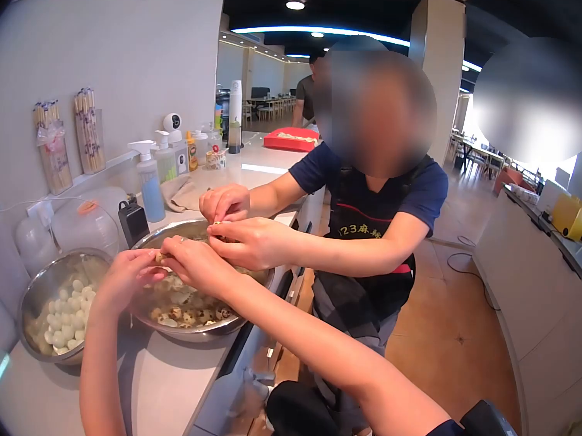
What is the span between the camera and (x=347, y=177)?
663 millimetres

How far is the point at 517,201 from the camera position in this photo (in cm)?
112.6

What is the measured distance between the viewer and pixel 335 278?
68.2 cm

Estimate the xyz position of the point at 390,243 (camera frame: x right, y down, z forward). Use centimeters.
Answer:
(19.9, 5.2, 44.6)

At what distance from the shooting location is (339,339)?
9.36 inches

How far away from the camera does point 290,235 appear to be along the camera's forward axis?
1.170 feet

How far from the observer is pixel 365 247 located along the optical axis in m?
0.42

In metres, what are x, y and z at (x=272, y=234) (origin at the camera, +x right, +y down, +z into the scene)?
(-0.026, 0.023, 0.338)

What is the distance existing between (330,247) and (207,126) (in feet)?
3.16

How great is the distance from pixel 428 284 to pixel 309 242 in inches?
66.83

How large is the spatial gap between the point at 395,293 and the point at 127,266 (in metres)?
0.71

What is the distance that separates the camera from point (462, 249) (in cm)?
192.9

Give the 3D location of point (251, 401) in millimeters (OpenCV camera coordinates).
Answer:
(-119, 518, 516)

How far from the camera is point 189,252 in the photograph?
0.933 ft

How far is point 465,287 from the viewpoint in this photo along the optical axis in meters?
1.48
